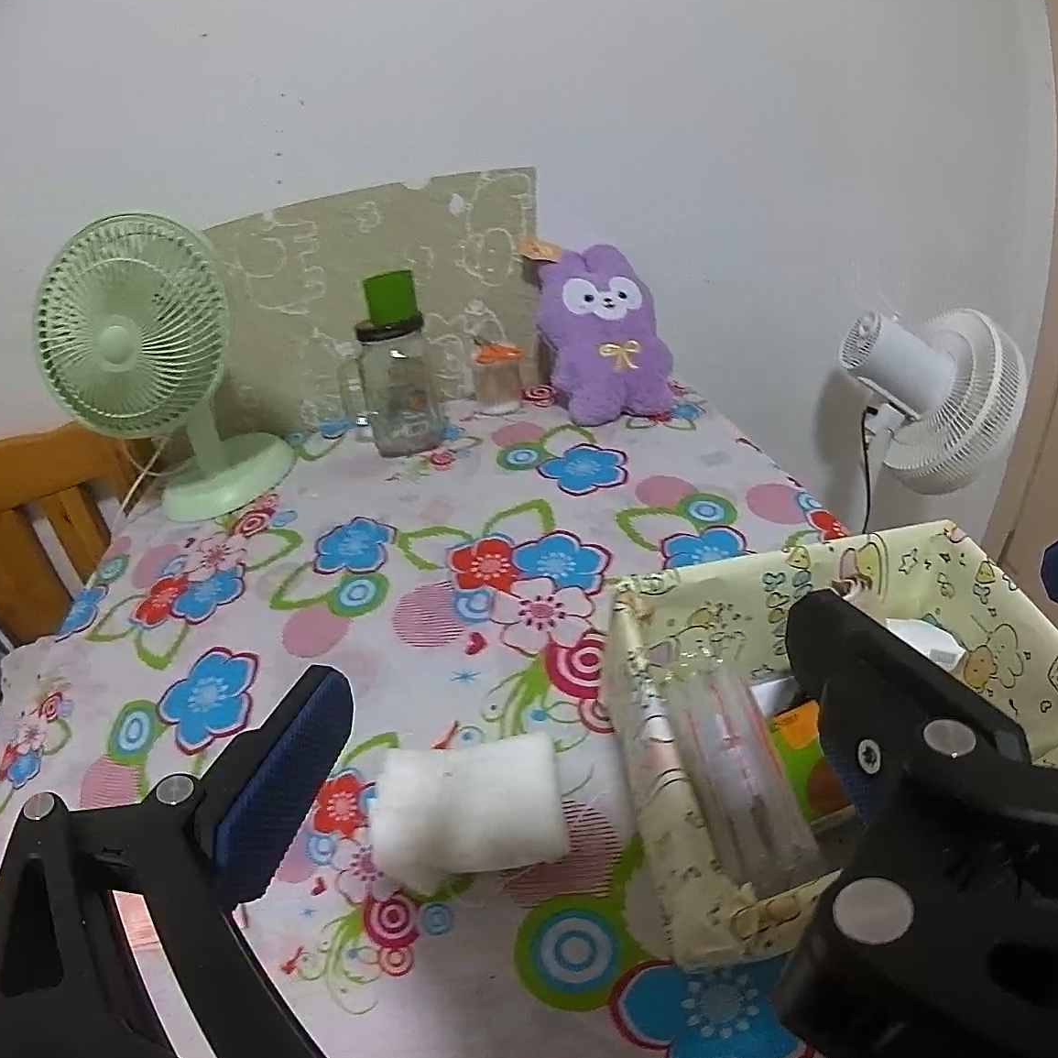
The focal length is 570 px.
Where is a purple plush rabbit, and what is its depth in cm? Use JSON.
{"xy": [599, 322], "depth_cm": 58.9}
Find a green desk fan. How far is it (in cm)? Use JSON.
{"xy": [130, 322], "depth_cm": 34.3}
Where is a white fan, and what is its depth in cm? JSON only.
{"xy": [950, 384], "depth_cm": 65.4}
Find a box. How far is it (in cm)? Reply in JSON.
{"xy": [924, 571], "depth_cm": 27.4}
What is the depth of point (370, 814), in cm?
22.5
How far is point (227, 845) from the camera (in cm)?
5.8
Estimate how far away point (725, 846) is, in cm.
17.5
